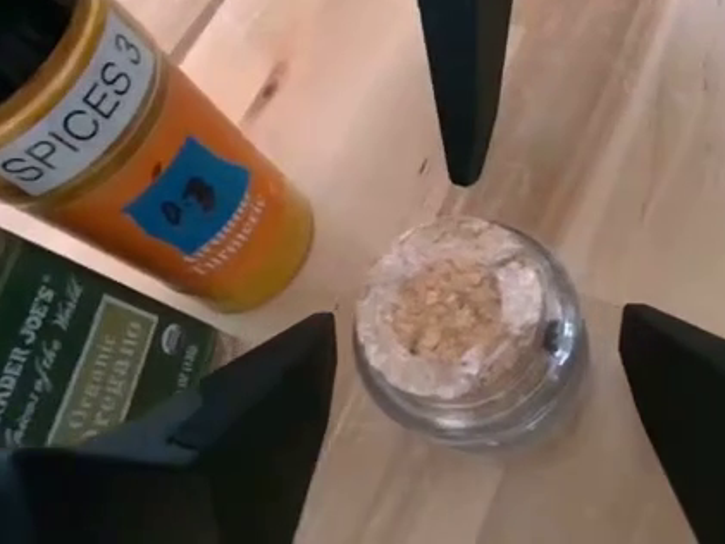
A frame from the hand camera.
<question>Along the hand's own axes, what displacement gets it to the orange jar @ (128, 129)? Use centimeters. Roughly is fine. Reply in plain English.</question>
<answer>The TCP reaches the orange jar @ (128, 129) after a tool-frame translation of 7 centimeters to the left, 4 centimeters up and 1 centimeter forward.</answer>
